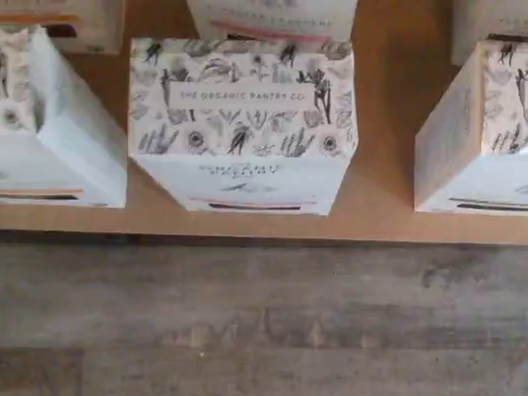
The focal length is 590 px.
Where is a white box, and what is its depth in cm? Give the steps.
Position in the image: (243, 125)
Edges: (129, 124), (356, 129)
Span in pixels = √((356 − 129)² + (129 − 124)²) = 227 px
Physical span ≈ 12.1 cm
Distance from the camera = focal length × physical span / span in pixels = 590 × 12.1 / 227 = 31.4 cm
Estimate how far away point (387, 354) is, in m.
0.549
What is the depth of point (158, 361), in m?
0.546
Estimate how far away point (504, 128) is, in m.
0.313
